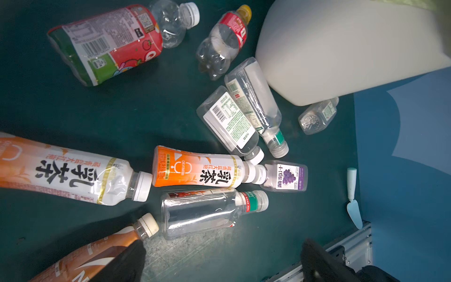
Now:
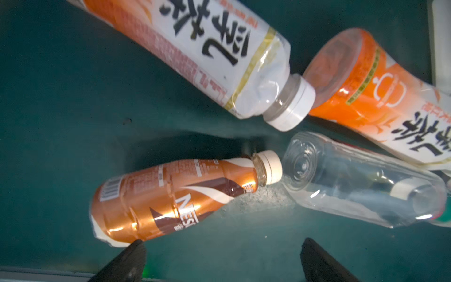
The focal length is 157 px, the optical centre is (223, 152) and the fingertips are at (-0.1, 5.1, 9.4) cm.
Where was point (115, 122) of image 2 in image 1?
[9, 246]
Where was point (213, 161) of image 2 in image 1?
[104, 238]
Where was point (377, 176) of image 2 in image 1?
[202, 204]
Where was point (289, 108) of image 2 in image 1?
[137, 190]
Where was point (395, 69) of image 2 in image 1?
[182, 157]
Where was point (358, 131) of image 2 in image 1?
[188, 184]
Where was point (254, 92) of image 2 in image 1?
[111, 192]
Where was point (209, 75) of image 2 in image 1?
[79, 194]
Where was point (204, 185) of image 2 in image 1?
[96, 258]
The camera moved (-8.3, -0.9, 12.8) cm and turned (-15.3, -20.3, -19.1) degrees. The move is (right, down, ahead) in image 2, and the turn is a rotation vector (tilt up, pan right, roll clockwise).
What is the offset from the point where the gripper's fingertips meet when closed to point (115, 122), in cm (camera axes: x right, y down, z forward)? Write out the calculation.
Same point in image 1: (9, 246)
Lens distortion: small, but non-square pixels can throw off triangulation
Depth by eye ≈ 15.4 cm
Right of the camera ≈ -10.5 cm
Down from the camera ≈ -2.8 cm
From the fingertips = (right, down, depth) − fingertips = (-10.5, -2.8, 15.4) − (-0.1, 5.1, 9.4) = (-10.4, -7.9, 6.0) cm
Between the fingers? no
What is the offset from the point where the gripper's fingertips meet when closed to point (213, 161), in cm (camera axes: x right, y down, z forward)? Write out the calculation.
Same point in image 1: (104, 238)
Lens distortion: small
Without the rotation = (104, 238) rotated by (15.3, 20.3, 19.1) degrees = (170, 155)
Parallax in x = 170 − 213 = -43 px
Pixels from centre = 170 − 223 = -53 px
Depth = (focal length × move right − pixels from centre × move ahead) / parallax = (157 × (-8.3) − (-53) × 12.8) / (-43) = (-1303.1 − (-678.4)) / (-43) = -624.7 / (-43) = 14.5 cm
Right of the camera = (x − centre x) × depth / focal length = (213 − 223) × 14.5 / 157 = -0.9 cm
Down from the camera = (y − centre y) × depth / focal length = (161 − 152) × 14.5 / 157 = 0.8 cm
From the fingertips = (right, down, depth) − fingertips = (-0.9, 0.8, 14.5) − (-0.1, 5.1, 9.4) = (-0.8, -4.3, 5.1) cm
Between the fingers? no
